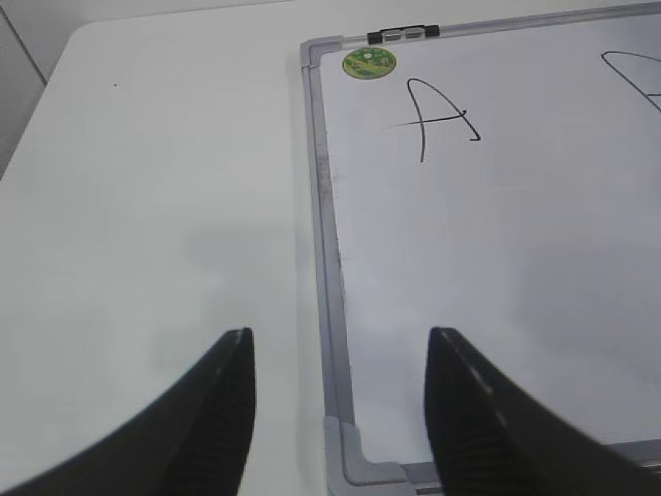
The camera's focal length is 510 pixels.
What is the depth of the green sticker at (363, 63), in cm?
53.9
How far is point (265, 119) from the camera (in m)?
0.50
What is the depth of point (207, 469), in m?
0.08
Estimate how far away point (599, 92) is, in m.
0.48
